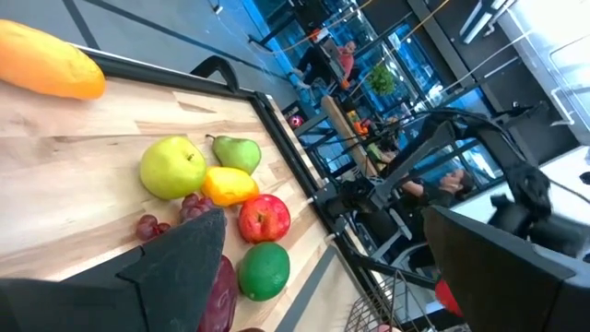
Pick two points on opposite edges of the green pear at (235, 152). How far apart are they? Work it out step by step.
Real span ≈ 8.7 cm
Endpoints: (212, 145), (260, 160)
Apparent span = √((260 - 212)² + (160 - 145)²) = 50 px
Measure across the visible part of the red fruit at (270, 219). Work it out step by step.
Real span ≈ 8.1 cm
Endpoints: (239, 219), (289, 219)
Apparent span = 289 - 239 = 50 px
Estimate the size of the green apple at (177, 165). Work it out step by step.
Real span ≈ 7.5 cm
Endpoints: (142, 183), (200, 154)
Apparent span = √((200 - 142)² + (183 - 154)²) = 65 px
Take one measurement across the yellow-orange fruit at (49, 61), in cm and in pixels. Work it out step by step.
Real span ≈ 5.6 cm
Endpoints: (40, 92), (57, 38)
Apparent span = √((57 - 40)² + (92 - 38)²) = 57 px
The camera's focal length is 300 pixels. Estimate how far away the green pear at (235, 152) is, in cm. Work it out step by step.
Depth = focal length × real span / apparent span = 300 × 8.7 / 50 = 52.2 cm
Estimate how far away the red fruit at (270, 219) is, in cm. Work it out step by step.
Depth = focal length × real span / apparent span = 300 × 8.1 / 50 = 48.6 cm
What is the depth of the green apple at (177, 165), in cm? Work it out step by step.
Depth = focal length × real span / apparent span = 300 × 7.5 / 65 = 34.6 cm
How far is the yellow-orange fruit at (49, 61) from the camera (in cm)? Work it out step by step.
Depth = focal length × real span / apparent span = 300 × 5.6 / 57 = 29.5 cm
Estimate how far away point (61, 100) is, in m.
0.328
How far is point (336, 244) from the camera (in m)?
0.767
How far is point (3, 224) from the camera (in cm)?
23.1
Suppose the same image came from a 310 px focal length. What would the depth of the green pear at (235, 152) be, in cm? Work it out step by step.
Depth = focal length × real span / apparent span = 310 × 8.7 / 50 = 53.9 cm
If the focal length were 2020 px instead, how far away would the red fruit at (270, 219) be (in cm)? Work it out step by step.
Depth = focal length × real span / apparent span = 2020 × 8.1 / 50 = 327.2 cm
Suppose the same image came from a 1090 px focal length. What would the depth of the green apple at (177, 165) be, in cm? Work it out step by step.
Depth = focal length × real span / apparent span = 1090 × 7.5 / 65 = 125.8 cm
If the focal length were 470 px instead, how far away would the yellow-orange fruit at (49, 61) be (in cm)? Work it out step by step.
Depth = focal length × real span / apparent span = 470 × 5.6 / 57 = 46.2 cm
